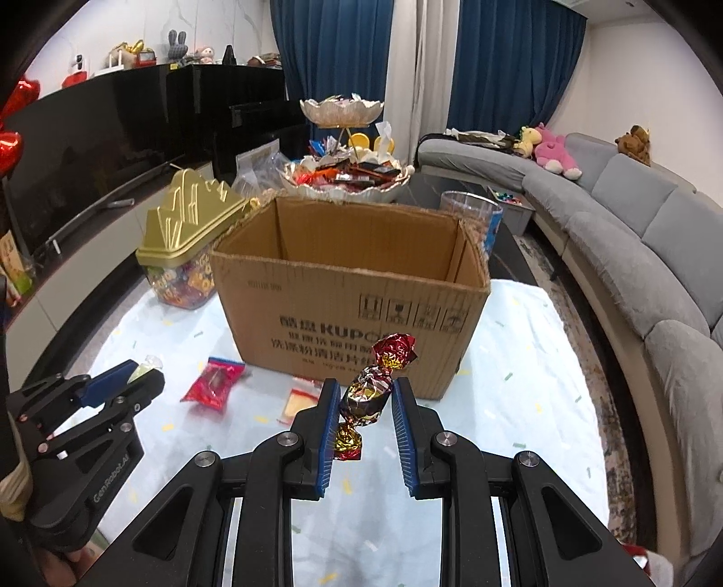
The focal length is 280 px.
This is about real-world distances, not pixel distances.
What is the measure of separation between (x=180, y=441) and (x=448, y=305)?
296 mm

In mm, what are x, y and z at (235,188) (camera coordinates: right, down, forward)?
(-281, -264, 515)

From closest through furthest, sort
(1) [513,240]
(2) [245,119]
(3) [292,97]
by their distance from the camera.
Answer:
(1) [513,240], (2) [245,119], (3) [292,97]

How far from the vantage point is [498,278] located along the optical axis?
480 millimetres

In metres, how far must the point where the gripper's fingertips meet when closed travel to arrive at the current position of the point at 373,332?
0.100

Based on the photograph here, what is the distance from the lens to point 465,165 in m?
1.594

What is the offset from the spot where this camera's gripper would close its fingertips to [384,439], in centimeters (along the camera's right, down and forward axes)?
(1.7, 8.9, 12.4)

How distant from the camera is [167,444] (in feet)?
0.719

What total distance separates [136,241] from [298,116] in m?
1.849

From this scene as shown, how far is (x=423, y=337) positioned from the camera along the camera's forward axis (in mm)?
221

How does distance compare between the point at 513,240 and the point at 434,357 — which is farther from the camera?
the point at 513,240

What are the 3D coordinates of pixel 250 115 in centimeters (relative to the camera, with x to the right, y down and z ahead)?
(-77.1, -130.2, 140.4)

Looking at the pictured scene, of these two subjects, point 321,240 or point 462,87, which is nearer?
point 321,240

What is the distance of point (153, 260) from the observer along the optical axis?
31.2cm

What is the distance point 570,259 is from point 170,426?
1.456 meters

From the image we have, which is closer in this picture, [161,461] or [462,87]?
[161,461]

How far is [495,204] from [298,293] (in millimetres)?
351

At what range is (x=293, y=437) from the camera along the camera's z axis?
74 millimetres

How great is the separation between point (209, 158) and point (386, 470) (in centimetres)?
194.2

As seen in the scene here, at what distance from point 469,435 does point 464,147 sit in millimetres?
1934

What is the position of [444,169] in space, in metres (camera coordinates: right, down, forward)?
(0.534, -0.964, 1.673)

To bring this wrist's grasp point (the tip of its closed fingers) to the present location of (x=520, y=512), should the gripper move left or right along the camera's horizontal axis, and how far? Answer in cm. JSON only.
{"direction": "right", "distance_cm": 3.8}

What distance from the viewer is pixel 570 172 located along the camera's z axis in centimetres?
150.1

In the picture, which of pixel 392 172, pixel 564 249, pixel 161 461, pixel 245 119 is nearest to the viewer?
pixel 161 461

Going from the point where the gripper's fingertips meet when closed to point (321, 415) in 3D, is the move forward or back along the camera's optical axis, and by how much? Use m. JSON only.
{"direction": "back", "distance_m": 0.041}

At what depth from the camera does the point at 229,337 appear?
0.338 m

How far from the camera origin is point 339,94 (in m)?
1.970
